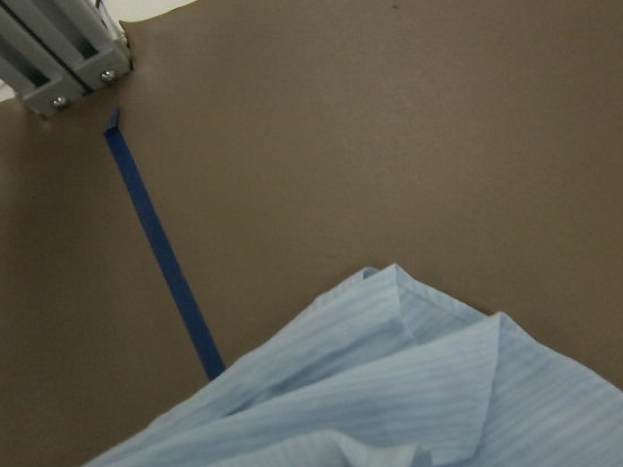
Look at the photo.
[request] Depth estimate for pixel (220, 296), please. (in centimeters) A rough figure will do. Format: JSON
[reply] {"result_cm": 27}
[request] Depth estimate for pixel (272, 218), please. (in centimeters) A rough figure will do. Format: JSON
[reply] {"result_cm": 28}
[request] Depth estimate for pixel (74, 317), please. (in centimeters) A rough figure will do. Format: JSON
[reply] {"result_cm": 28}
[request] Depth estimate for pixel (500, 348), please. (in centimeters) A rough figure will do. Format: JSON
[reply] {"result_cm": 24}
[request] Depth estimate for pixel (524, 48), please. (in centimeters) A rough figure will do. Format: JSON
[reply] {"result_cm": 29}
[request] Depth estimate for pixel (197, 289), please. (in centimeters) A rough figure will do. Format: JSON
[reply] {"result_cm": 28}
